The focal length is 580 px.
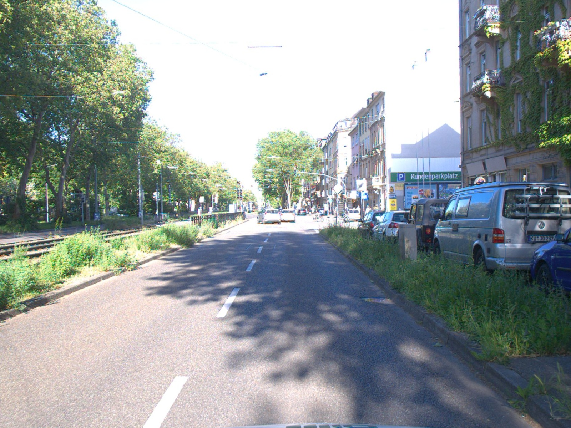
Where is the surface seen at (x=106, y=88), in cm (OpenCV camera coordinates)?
(-1362, -913, 4427)

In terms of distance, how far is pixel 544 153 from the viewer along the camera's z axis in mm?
26806

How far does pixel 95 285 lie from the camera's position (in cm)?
1140

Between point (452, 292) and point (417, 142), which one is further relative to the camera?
point (417, 142)

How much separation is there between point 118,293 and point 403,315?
516 centimetres

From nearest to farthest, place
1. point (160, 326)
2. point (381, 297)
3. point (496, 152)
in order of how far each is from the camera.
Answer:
point (160, 326) < point (381, 297) < point (496, 152)

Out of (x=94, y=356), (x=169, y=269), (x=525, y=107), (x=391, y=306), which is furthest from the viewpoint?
(x=525, y=107)

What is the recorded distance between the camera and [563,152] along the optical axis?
80.6 ft

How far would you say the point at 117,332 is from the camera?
720 centimetres

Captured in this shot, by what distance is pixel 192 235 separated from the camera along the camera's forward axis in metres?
24.2

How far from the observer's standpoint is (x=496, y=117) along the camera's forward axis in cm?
3248

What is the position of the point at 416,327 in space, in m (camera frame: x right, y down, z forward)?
(1.80, 1.48, 7.85)

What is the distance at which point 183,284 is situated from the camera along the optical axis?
38.5 ft

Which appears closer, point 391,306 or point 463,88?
point 391,306

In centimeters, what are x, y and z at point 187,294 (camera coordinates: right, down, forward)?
(-176, 138, 1042)

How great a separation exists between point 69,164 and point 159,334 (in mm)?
54270

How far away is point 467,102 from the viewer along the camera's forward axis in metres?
37.1

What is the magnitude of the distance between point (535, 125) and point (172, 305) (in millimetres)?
23337

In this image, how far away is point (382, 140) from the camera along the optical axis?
67.2m

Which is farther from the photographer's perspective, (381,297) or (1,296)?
(381,297)

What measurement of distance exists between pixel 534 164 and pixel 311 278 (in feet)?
62.2

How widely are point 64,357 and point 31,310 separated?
9.40 feet

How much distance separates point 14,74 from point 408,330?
2745 centimetres
